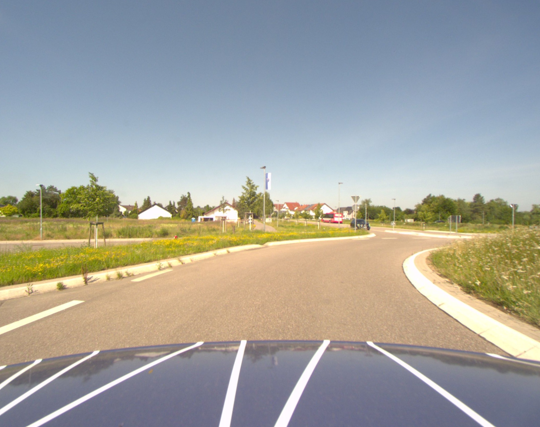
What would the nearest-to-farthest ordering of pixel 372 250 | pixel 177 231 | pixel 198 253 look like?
1. pixel 198 253
2. pixel 372 250
3. pixel 177 231

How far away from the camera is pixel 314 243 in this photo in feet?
54.2

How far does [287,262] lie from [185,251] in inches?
158

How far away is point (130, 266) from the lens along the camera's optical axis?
275 inches

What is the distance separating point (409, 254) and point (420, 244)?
17.0 feet

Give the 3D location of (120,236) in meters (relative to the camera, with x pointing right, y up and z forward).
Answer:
(-14.65, -2.22, 22.52)

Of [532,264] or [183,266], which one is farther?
[183,266]

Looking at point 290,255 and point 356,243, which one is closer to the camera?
point 290,255

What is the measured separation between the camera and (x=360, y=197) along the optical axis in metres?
22.9

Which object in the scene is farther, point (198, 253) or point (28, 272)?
point (198, 253)

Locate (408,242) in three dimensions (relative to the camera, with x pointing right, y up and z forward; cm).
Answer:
(923, -195, 1769)

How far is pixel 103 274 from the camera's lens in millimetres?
6172

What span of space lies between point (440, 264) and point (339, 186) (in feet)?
92.4

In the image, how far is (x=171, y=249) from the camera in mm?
10159

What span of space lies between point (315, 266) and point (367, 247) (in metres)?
6.91

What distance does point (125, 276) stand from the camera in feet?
20.4

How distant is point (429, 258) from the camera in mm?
9736

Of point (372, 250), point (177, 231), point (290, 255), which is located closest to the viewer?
point (290, 255)

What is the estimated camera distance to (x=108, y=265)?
21.6 feet

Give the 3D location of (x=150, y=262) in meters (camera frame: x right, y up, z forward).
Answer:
(-3.92, -1.59, 7.62)

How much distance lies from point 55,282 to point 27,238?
2270 centimetres

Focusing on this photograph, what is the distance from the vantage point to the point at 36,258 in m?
7.54

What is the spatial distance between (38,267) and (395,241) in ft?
62.6
